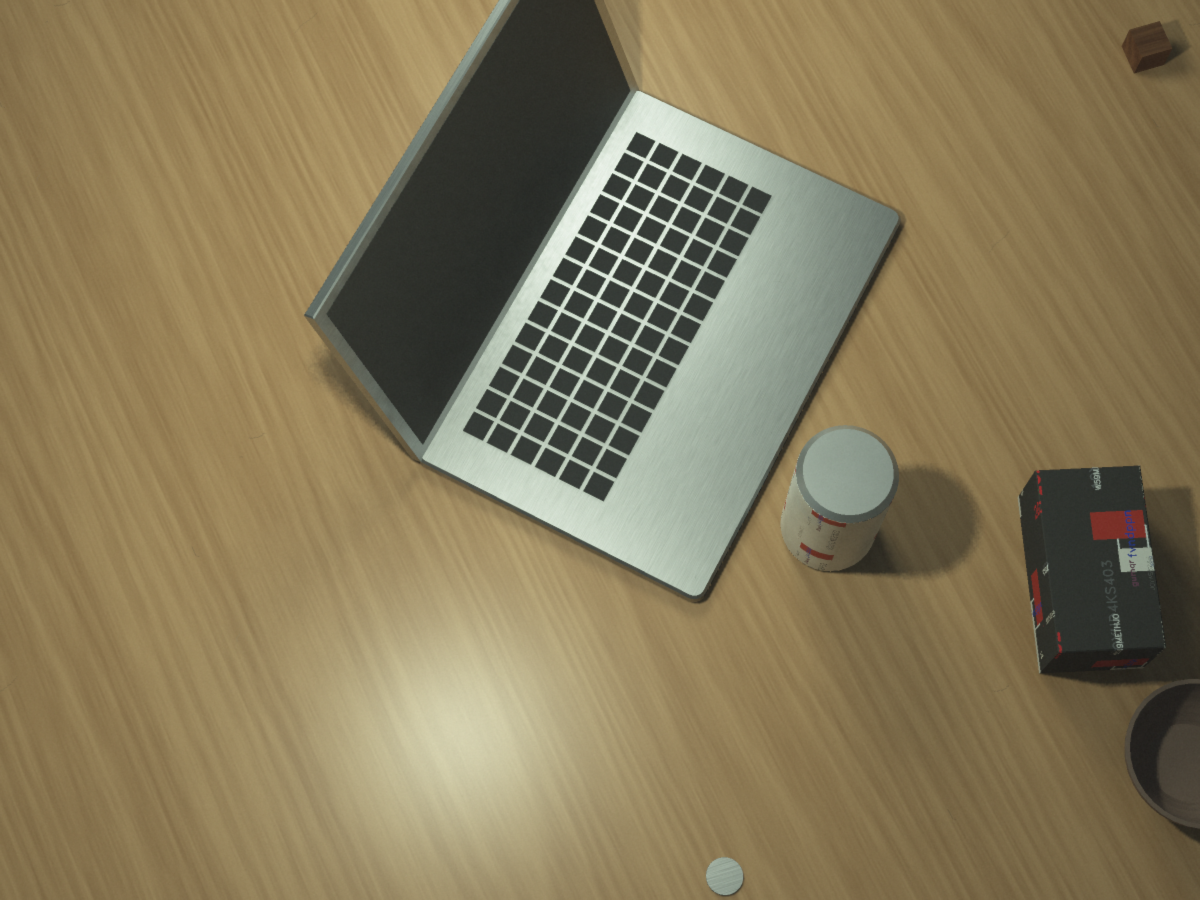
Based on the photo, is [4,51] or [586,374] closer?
[586,374]

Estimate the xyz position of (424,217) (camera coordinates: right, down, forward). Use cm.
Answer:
(-11.3, -15.0, 133.4)

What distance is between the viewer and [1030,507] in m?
1.405

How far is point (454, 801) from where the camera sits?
137.4 centimetres

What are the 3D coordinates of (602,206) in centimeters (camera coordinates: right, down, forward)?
(0.2, -17.7, 150.1)

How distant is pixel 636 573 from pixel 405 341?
225 mm

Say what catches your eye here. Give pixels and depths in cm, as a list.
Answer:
- can [838,497]: 131.5 cm
- box [1090,569]: 136.3 cm

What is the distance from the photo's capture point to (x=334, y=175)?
152.2cm

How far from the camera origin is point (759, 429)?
4.746 feet

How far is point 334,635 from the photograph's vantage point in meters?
1.410

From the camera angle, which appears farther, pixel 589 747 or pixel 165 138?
pixel 165 138

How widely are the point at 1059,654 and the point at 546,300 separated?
1.422 ft

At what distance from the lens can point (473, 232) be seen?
139.5 cm

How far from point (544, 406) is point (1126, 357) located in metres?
0.417

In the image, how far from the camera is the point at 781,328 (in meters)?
1.471

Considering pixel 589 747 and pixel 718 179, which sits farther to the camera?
pixel 718 179

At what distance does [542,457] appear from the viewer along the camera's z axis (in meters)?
1.438

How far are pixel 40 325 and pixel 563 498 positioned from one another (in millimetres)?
399
